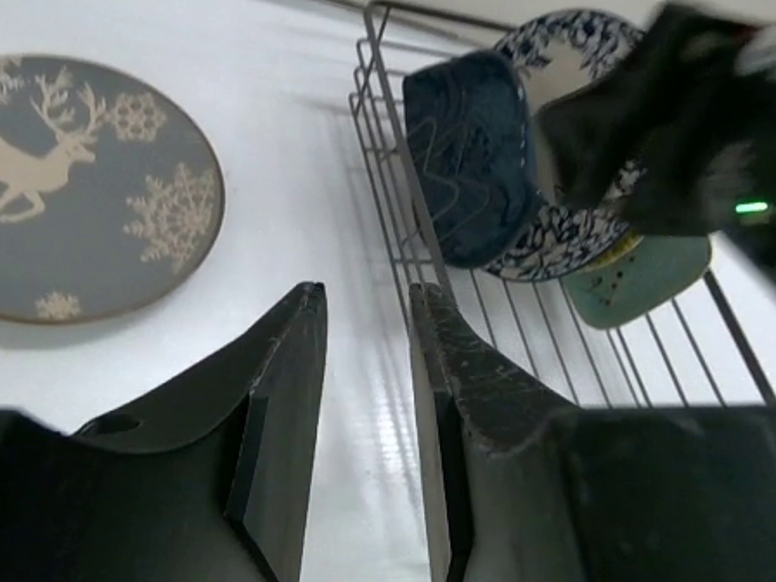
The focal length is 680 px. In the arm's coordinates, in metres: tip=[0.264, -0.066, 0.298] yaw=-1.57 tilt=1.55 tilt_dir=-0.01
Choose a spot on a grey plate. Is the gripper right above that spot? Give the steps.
Grey plate: pixel (37, 187)
Where the gripper would land: (157, 553)
Offset right in the image: about -0.120 m
Offset up in the image: about 0.204 m
Image right, in the arm's axes = (cos(yaw), sin(yaw)) = (cos(-1.57), sin(-1.57)) = (0.001, -1.000)
Image up, in the arm's axes = (-sin(yaw), cos(yaw)) = (1.000, 0.001)
Move = offset right * image right + offset up * image up = -0.120 * (0.001, -1.000) + 0.204 * (1.000, 0.001) = (0.204, 0.120) m
Goal = tip + move = (0.264, -0.066) + (0.204, 0.120) = (0.468, 0.054) m
Length of the move = sqrt(0.204^2 + 0.120^2) = 0.237 m
Lined up (within 0.02 m)? 0.237 >= 0.02, so no
